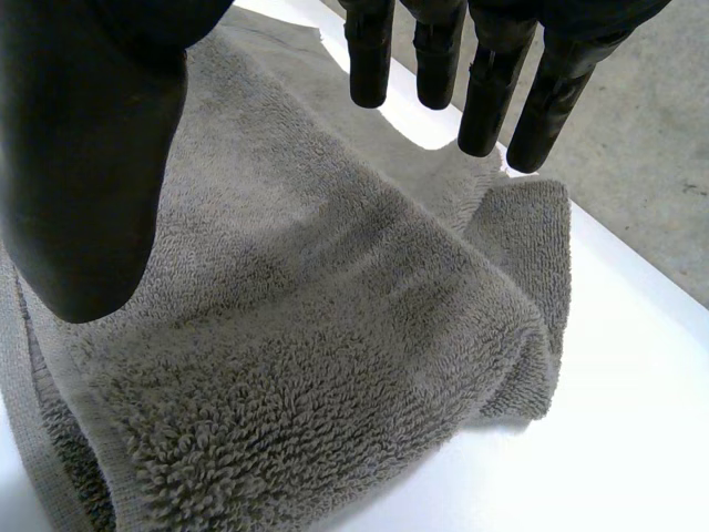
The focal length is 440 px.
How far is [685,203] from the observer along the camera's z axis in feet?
1.94

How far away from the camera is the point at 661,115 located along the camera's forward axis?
57.6cm

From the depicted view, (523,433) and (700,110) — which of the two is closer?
(523,433)

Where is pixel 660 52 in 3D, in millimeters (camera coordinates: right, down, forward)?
(400, -270, 557)

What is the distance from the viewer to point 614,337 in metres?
0.36

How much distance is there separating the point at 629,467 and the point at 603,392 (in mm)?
53

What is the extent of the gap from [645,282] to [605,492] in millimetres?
406

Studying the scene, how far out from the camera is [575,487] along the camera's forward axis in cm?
21.9

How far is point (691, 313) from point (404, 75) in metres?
0.52

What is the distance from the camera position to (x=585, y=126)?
0.63 metres

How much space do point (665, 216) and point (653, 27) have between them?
249 millimetres

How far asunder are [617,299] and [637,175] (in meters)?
0.27

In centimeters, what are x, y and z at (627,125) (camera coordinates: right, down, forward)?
(38.4, -18.9, 60.0)

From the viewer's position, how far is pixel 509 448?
0.22 metres

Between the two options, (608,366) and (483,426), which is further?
(608,366)

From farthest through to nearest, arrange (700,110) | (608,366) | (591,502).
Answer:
(700,110) → (608,366) → (591,502)

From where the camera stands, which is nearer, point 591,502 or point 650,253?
point 591,502

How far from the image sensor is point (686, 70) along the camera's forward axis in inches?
21.62

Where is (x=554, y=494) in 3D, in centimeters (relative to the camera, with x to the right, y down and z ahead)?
(9.8, 11.2, 20.9)

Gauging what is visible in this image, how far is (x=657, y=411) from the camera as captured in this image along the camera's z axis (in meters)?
0.32

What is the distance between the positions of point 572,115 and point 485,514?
0.61m

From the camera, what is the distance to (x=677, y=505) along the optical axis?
0.25 m

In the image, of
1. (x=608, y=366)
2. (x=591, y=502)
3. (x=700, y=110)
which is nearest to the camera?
(x=591, y=502)
